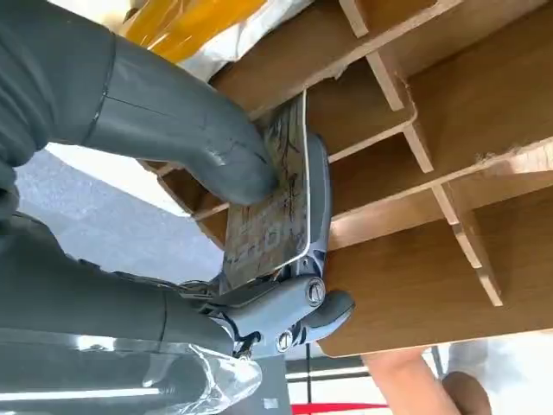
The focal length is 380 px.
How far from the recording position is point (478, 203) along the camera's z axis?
0.198m

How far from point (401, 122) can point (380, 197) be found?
0.120 feet

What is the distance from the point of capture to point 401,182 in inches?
5.86

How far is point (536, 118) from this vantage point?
12.4 cm

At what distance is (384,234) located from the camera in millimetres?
228

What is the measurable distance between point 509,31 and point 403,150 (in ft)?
0.196

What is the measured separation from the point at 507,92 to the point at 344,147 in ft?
0.204

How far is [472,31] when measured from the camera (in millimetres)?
148

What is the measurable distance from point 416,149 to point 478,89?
3.9cm

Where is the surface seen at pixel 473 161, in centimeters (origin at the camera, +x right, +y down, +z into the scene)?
(6.9, -1.6, 13.1)

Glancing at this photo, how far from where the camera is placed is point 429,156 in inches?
5.48

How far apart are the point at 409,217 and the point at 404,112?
0.327 ft

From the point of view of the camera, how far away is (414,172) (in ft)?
0.480

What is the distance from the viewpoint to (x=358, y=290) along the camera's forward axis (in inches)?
8.84

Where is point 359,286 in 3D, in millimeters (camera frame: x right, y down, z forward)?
(50, 48, 225)

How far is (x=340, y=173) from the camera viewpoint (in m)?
0.171

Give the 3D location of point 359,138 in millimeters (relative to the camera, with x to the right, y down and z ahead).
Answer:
(29, -25, 134)
